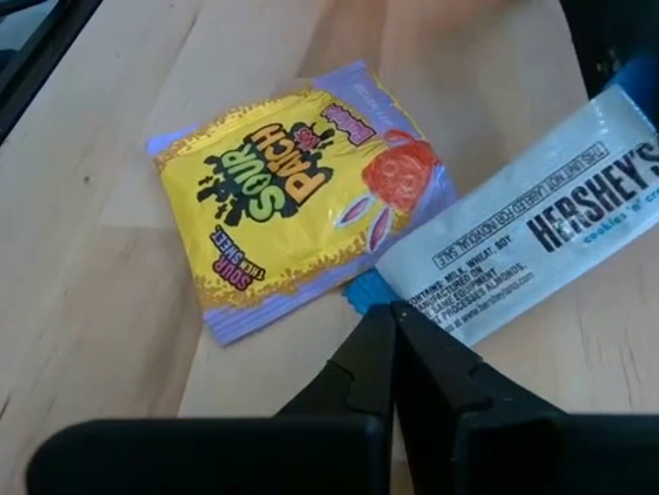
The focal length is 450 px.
Along the camera's viewing axis, the spot at [530, 371] is 10.0 centimetres out.
Between the spot at [140, 338] and the spot at [179, 318], the distance is 1.0 centimetres.
Measured from the camera, the farther of the spot at [179, 318] and the spot at [291, 90] is the spot at [291, 90].
From the lens, the spot at [140, 338] is about 11.5 centimetres away.
The estimated depth of the spot at [497, 234] from the camera is 10.1 centimetres.
